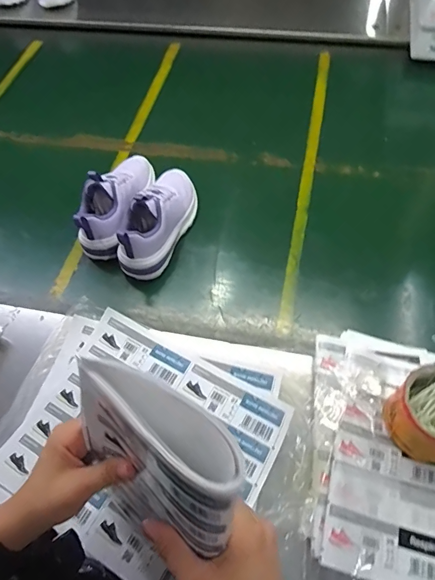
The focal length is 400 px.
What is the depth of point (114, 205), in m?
0.603
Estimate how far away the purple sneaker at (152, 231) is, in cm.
61.9
